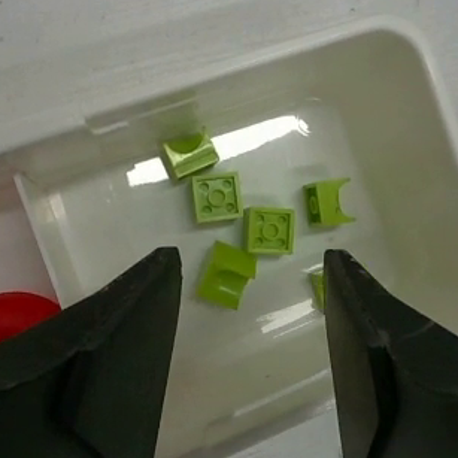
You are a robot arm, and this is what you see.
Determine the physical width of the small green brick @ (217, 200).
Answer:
0.016 m
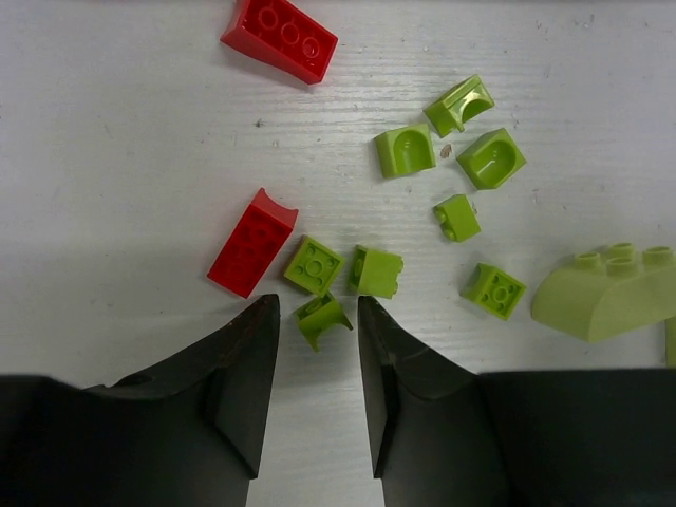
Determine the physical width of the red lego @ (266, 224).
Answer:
0.015 m
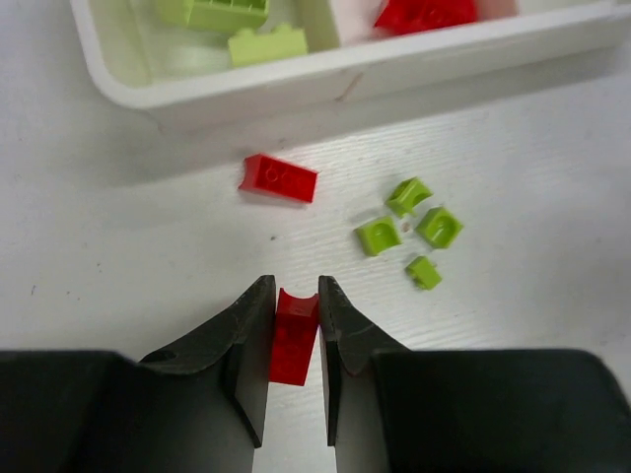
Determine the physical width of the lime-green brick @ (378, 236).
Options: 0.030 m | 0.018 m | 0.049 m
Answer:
0.018 m
